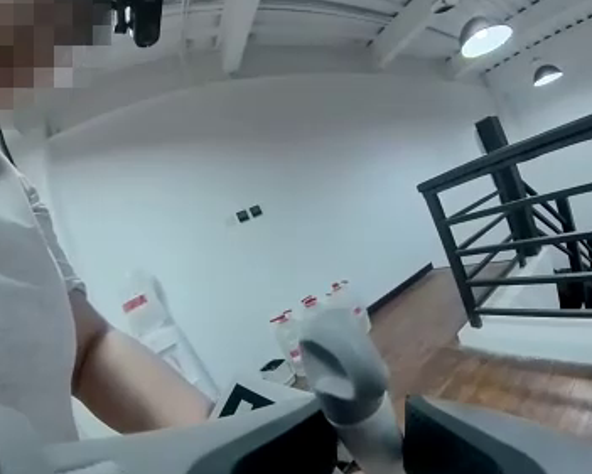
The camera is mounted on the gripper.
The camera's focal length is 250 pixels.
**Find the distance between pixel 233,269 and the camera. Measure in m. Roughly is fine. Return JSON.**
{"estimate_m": 2.2}

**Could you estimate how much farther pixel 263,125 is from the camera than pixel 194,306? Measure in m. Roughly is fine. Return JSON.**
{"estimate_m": 0.4}

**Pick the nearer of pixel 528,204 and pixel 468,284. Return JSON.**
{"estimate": "pixel 528,204"}

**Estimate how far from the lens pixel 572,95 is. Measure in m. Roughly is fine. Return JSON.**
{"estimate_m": 2.7}

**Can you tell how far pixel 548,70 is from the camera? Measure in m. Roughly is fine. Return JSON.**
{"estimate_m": 2.5}

